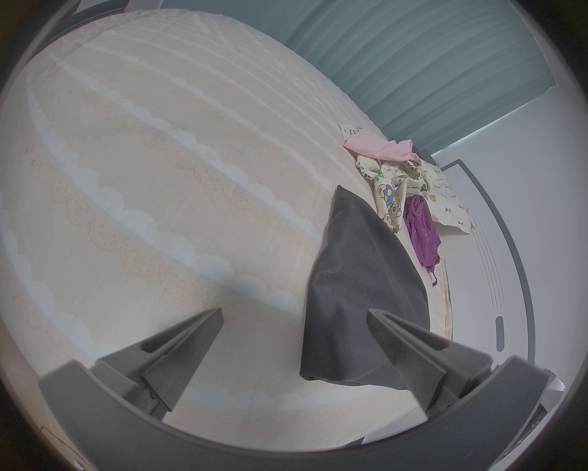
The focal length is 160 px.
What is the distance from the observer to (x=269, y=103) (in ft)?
0.662

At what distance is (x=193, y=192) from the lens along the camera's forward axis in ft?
0.336

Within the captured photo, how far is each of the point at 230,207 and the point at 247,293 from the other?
0.214ft

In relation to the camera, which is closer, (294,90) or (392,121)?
(294,90)

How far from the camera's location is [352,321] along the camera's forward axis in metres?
0.125

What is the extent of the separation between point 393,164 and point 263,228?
340mm

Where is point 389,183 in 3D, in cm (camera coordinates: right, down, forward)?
(19.4, -10.7, 28.3)

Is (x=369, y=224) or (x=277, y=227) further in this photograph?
(x=369, y=224)

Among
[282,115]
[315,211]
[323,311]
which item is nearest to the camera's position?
[323,311]

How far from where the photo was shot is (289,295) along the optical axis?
0.122 m

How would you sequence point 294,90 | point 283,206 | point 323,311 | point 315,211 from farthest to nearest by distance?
point 294,90
point 315,211
point 283,206
point 323,311

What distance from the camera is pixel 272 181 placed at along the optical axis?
151 millimetres

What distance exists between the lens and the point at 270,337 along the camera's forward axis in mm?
101

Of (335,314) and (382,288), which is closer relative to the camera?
(335,314)

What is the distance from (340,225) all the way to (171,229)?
147mm

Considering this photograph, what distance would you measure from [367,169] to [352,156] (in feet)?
0.145

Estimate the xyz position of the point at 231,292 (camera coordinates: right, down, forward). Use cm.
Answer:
(-4.1, 3.7, 9.7)

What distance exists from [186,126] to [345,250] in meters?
0.193

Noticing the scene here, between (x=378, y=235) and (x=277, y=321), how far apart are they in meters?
0.158

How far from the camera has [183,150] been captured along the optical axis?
0.105 m

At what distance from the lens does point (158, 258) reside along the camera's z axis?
3.02 inches

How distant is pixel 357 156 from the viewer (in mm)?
307

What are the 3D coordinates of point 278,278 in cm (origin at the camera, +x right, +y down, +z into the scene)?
(-1.1, 3.3, 12.2)
